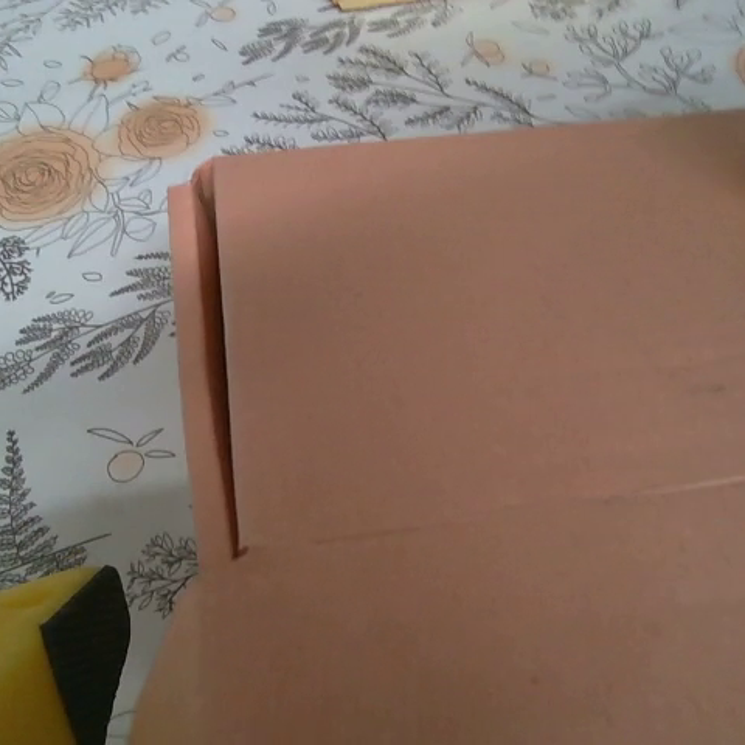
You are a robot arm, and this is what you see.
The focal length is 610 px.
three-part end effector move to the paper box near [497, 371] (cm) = right by 2.7 / up by 2.8 / forward by 2.1
